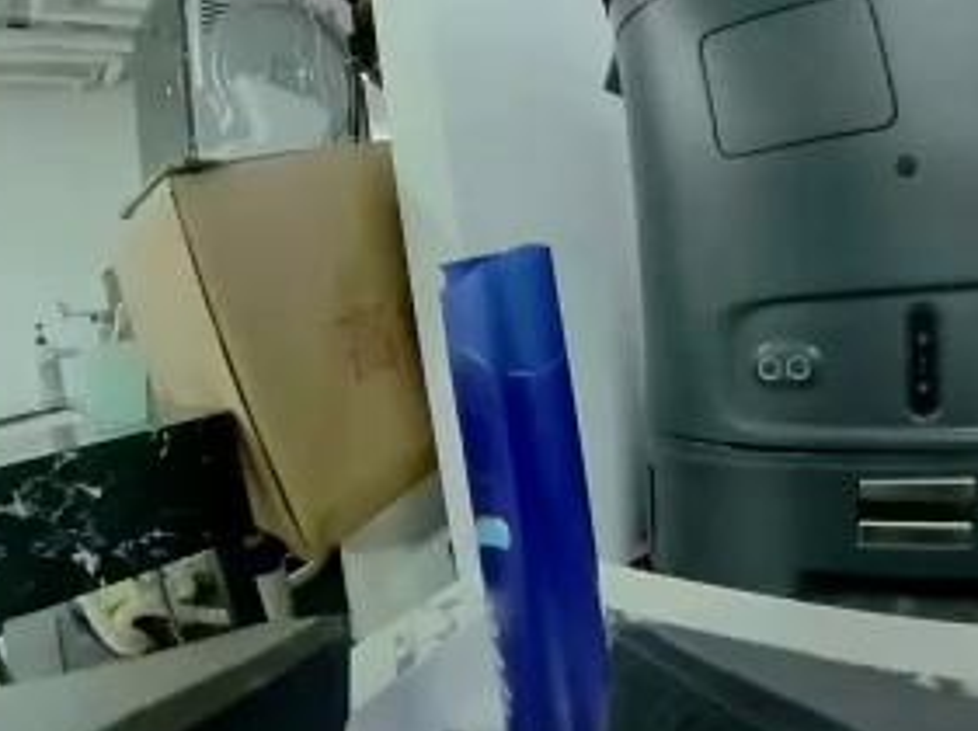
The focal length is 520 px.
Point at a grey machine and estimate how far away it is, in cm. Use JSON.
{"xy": [882, 53], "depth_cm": 31.9}
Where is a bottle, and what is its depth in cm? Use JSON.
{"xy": [502, 304], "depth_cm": 12.7}
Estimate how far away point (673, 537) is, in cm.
55.4
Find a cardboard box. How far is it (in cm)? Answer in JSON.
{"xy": [262, 273], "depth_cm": 54.5}
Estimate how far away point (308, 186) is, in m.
0.57
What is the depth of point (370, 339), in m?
0.63
